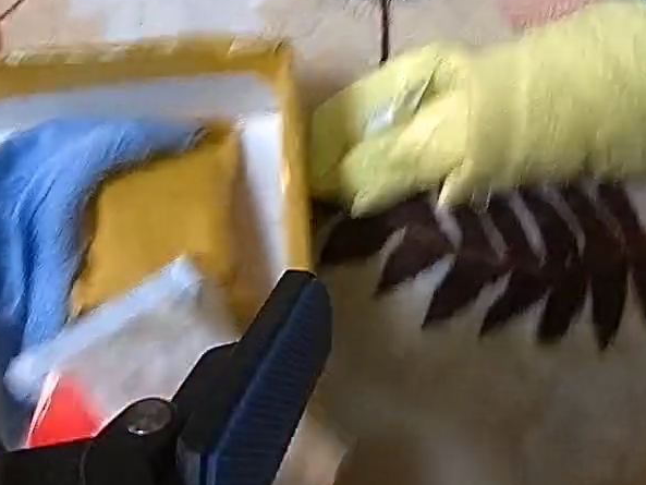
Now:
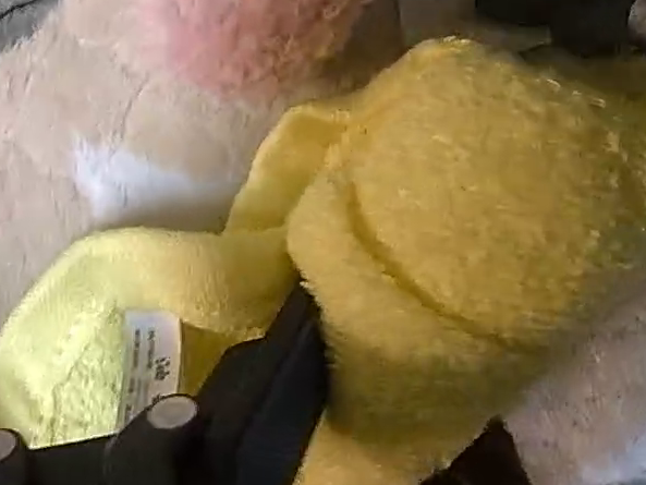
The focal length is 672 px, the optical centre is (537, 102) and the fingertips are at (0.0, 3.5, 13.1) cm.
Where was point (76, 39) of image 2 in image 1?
[459, 3]
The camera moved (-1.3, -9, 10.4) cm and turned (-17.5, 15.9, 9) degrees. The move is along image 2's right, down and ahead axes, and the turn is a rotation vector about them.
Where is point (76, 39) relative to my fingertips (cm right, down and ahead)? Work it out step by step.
In image 1: (459, 3)
Lens distortion: noticeable, but triangulation still works here
Corrected for the turn = (459, 3) rotated by (17.5, -15.9, -9) degrees = (202, -210)
Disparity in y = -210 − 39 = -249 px
Pixels from centre = -210 − 102 = -312 px
Depth = (focal length × move down − pixels from centre × move ahead) / disparity = (672 × (-9) − (-312) × 10.4) / (-249) = (-6048 − (-3244.8)) / (-249) = -2803.2 / (-249) = 11.3 cm
Right of the camera ≈ -9.4 cm
Down from the camera ≈ -1.3 cm
Offset = (right, down, depth) − fingertips = (-9.4, -1.3, 11.3) − (0.0, 3.5, 13.1) = (-9.4, -4.8, -1.8) cm
Between the fingers? no
